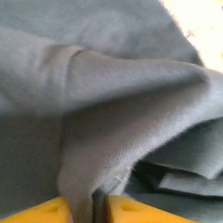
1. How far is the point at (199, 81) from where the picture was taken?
3.8 inches
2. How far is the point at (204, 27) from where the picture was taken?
20.3 inches
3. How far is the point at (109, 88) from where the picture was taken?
4.7 inches
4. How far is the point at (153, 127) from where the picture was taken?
3.4 inches
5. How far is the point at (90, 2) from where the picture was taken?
7.0 inches
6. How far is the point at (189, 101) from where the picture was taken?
3.6 inches
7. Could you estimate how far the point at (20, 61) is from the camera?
5.5 inches
